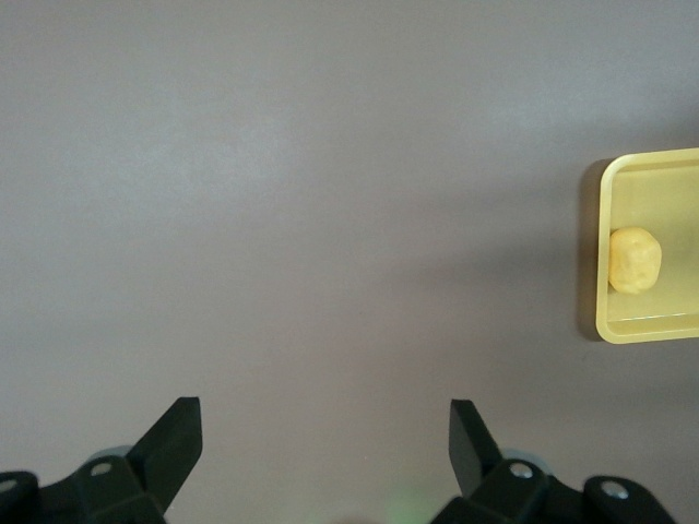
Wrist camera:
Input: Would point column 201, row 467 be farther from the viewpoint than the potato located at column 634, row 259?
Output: Yes.
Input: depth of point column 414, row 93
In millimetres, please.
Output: Approximately 543mm.
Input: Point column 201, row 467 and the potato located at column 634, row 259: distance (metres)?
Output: Approximately 0.689m.
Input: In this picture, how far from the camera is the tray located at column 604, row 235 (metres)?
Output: Approximately 0.567m.
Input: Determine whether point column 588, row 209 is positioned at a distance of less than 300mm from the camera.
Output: No.
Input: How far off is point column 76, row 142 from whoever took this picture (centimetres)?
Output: Approximately 55.3cm.
